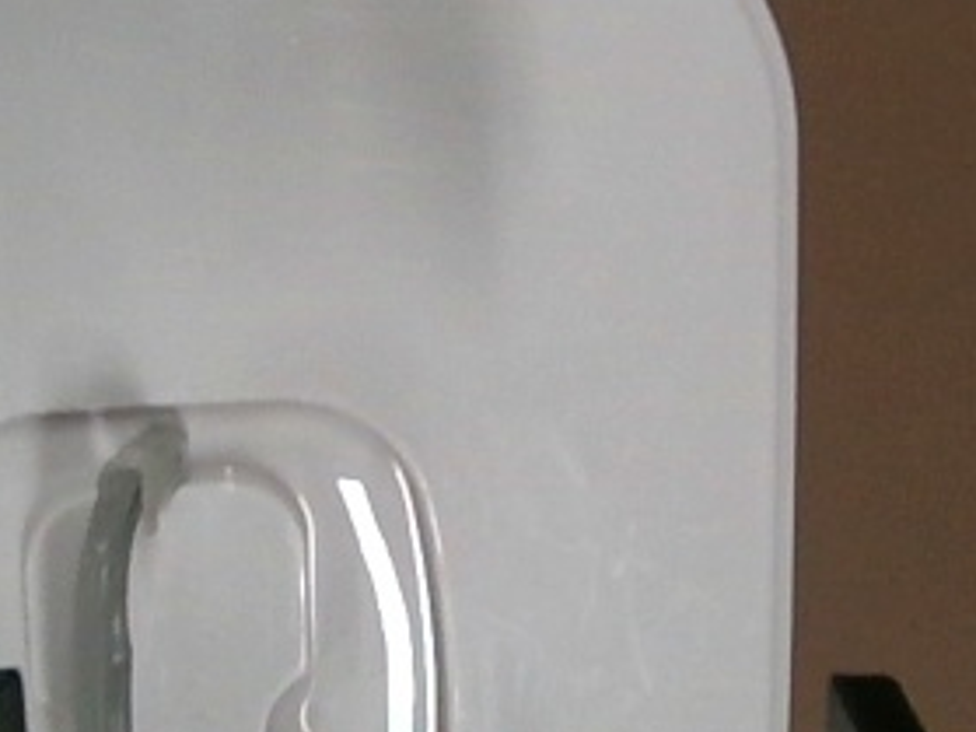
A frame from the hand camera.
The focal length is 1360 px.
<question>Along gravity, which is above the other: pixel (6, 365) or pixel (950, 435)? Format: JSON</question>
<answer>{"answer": "pixel (6, 365)"}</answer>
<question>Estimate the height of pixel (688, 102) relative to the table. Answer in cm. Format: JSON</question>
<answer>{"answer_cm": 15.2}</answer>
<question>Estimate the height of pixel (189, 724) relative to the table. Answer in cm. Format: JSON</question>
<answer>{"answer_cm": 15.1}</answer>
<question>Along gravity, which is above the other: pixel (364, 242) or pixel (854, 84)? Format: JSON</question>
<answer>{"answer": "pixel (364, 242)"}</answer>
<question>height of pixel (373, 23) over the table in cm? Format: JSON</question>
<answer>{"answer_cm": 15.3}</answer>
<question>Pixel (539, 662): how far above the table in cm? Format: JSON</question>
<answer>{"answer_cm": 15.1}</answer>
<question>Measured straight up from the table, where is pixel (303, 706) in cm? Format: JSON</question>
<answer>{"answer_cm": 15.1}</answer>
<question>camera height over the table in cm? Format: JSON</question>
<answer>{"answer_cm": 38.7}</answer>
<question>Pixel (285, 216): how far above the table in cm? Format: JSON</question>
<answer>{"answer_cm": 15.2}</answer>
